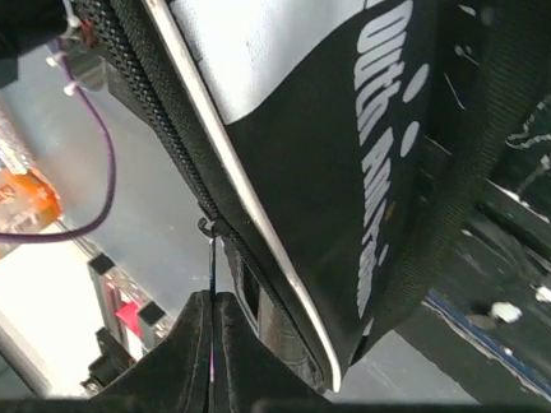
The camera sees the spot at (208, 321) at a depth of 11.6 centimeters.
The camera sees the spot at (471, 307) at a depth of 32.0 centimeters.
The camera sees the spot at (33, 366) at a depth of 218.2 centimeters.
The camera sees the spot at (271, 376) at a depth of 8.7 centimeters.
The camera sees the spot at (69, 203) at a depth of 75.8 centimeters.
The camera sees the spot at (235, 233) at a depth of 14.0 centimeters.
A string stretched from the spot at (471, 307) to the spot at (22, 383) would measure 228.0 centimeters.
